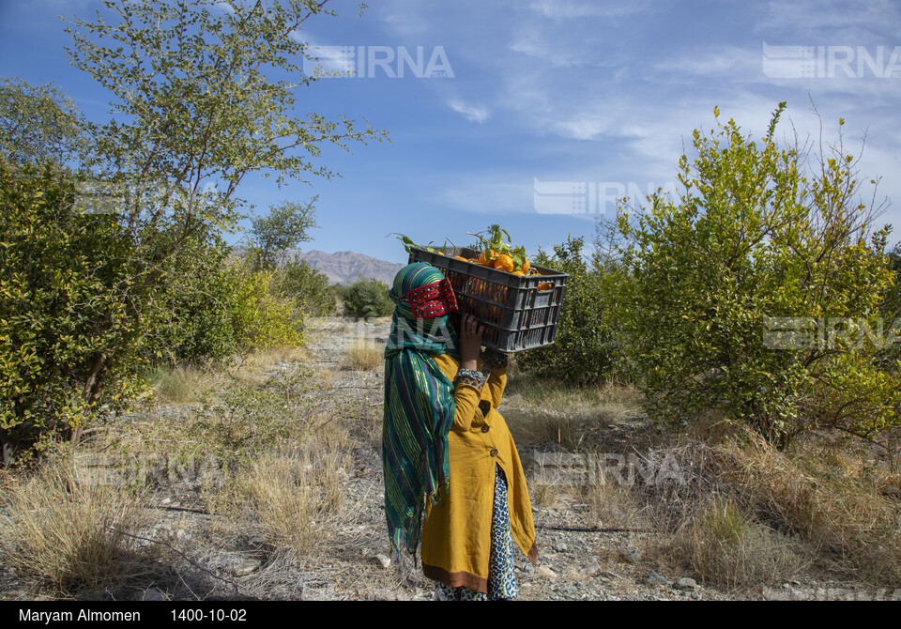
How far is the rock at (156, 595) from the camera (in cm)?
266.4
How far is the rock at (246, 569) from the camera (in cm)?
299.4
